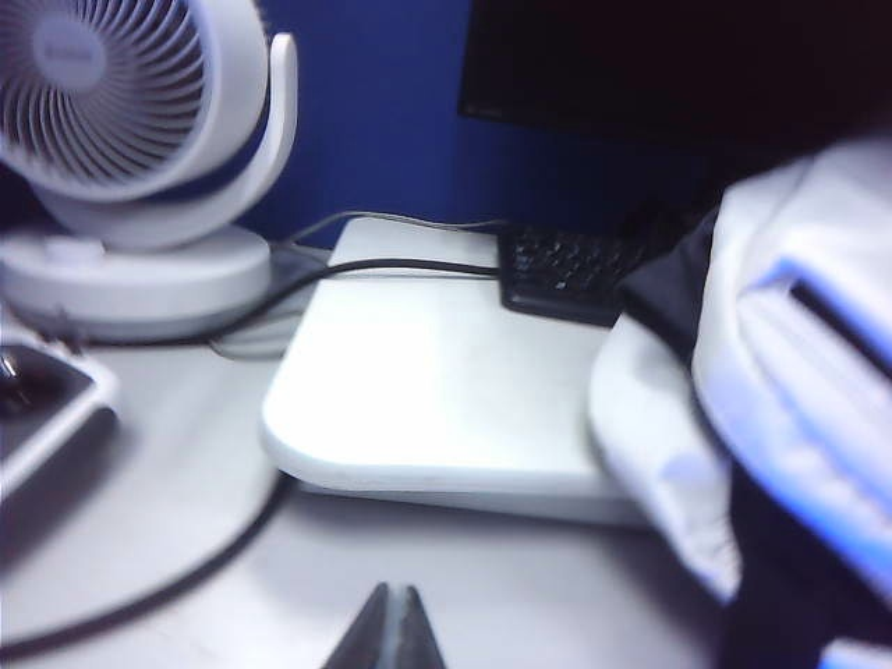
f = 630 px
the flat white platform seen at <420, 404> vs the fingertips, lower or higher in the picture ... higher
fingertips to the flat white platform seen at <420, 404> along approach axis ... 23.7 centimetres
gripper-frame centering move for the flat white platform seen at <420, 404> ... 1.5 centimetres to the left, 13.3 centimetres down
